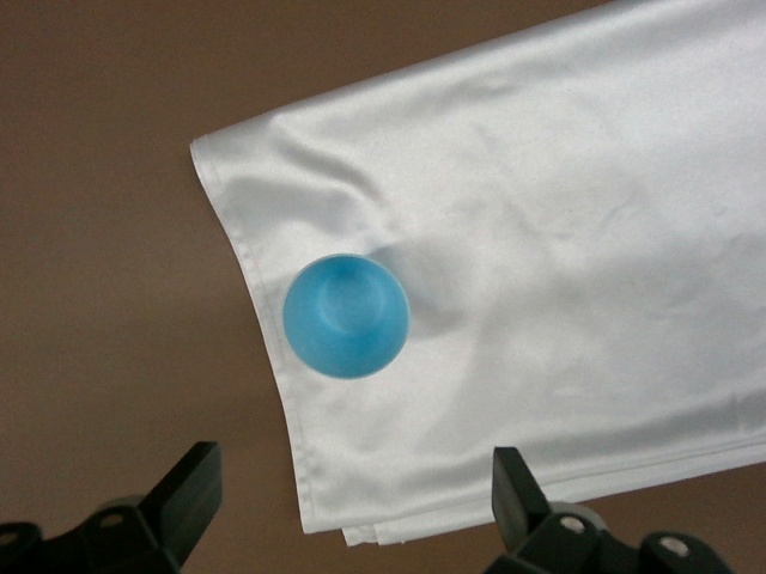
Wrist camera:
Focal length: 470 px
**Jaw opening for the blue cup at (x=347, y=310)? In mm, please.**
75 millimeters, roughly.

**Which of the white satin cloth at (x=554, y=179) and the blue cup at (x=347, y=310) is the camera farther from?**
The white satin cloth is deeper.

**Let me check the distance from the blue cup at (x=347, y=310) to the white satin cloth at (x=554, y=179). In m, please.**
That's roughly 0.185 meters.

